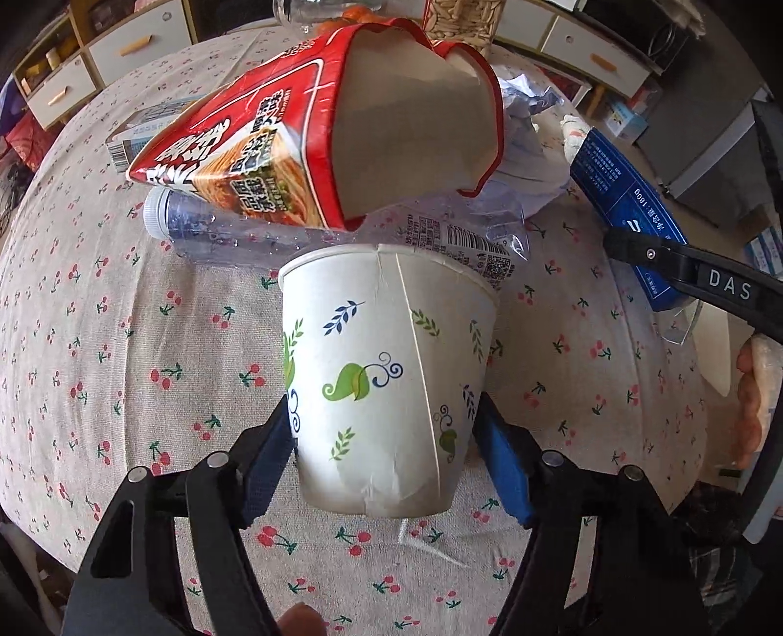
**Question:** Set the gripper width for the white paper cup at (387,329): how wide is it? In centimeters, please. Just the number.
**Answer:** 6.5

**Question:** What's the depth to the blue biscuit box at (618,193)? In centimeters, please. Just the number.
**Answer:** 12.3

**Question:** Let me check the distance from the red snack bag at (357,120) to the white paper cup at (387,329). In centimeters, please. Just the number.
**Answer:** 5.4

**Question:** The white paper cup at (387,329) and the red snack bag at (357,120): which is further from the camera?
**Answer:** white paper cup

